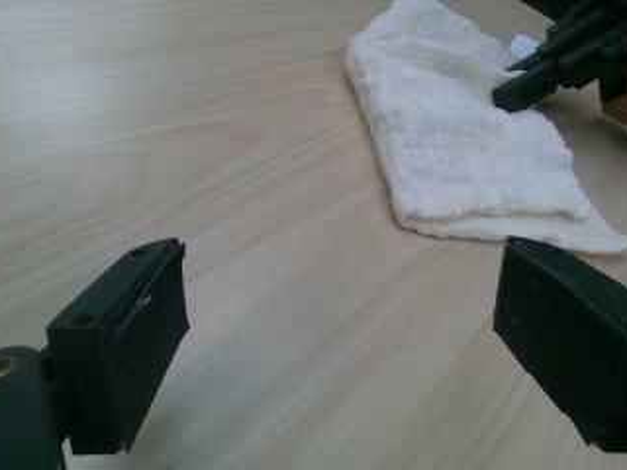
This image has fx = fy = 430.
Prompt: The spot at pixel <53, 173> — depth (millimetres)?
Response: 161

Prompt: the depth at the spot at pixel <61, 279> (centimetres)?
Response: 13.6

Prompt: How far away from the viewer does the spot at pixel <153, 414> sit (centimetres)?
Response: 12.1

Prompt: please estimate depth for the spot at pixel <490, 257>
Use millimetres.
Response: 210

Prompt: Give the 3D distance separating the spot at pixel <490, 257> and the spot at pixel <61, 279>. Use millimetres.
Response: 184

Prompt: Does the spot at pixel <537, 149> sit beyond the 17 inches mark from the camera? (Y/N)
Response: N

